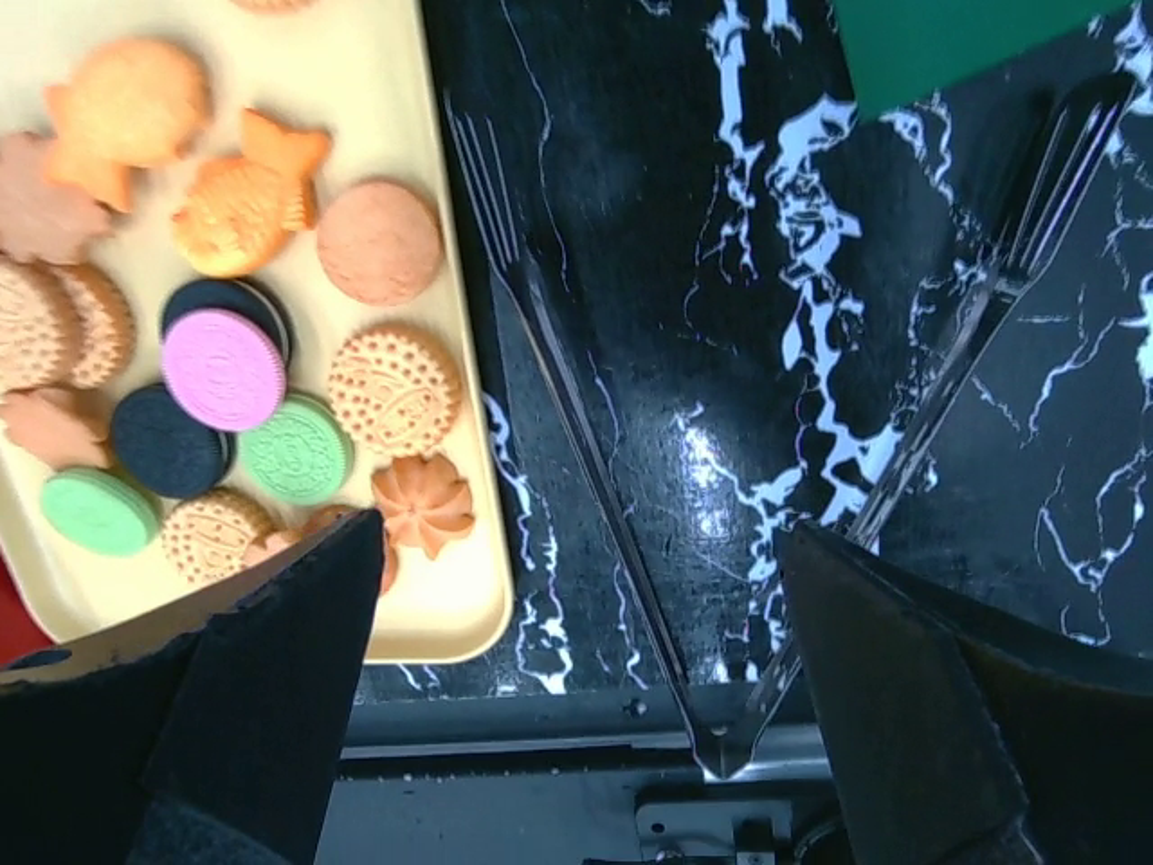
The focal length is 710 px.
left or right: which way does the black cookie at [166, 449] go to reach the yellow tray at [343, 63]?
Answer:
right
In terms of the image's left and right, which way does the black cookie at [166, 449] go to reach the orange flower-shaped cookie at [422, 496]?
Answer:
right
For grasp planning: is the width of the black cookie at [166, 449] less than 2 centimeters? (yes/no)
Answer:
no
To head to the yellow tray at [343, 63], should the orange flower-shaped cookie at [422, 496] move down or up in the image?
Answer:
up
